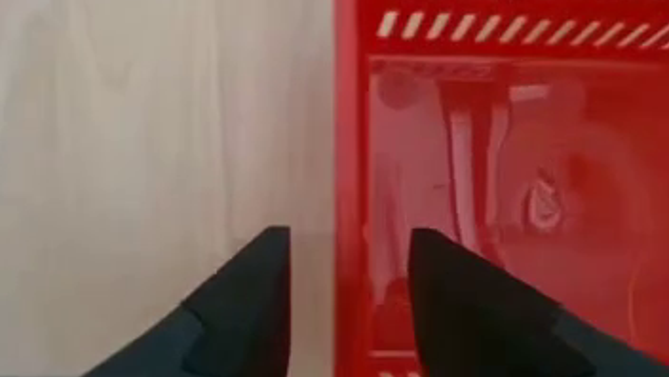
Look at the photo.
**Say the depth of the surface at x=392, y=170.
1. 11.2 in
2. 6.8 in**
2

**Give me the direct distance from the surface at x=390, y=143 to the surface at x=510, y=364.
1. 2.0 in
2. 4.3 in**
2

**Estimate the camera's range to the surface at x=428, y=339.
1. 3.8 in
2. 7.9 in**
1

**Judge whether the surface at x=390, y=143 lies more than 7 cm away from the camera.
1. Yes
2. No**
1

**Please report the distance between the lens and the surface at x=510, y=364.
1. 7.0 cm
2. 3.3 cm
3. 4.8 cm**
1

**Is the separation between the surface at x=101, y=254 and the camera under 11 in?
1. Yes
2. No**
1

